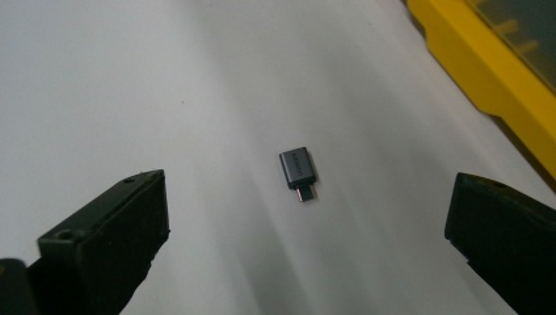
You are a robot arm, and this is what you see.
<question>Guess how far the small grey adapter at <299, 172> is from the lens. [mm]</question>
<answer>It's roughly 142mm from the lens.</answer>
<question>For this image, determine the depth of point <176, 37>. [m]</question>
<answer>Close to 0.180m.</answer>
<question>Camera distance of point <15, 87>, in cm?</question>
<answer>I'd estimate 17.0cm.</answer>
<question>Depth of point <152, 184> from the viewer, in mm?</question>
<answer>79mm from the camera.</answer>
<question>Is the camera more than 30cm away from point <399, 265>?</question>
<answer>no</answer>
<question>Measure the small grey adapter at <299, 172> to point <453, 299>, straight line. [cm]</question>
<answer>Approximately 9.0cm.</answer>
